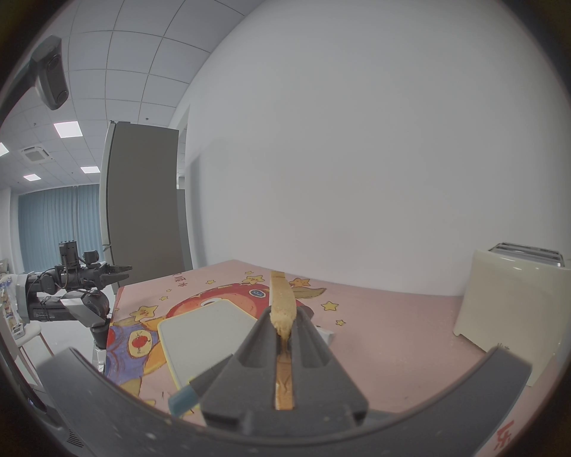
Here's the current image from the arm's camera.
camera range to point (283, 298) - 3.4 in
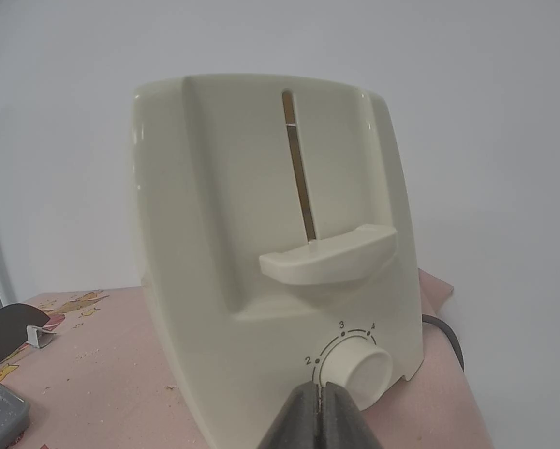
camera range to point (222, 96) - 3.2 in
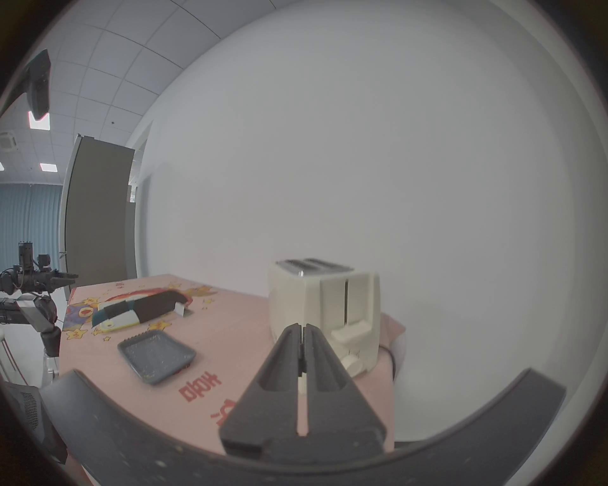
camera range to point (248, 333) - 12.7 in
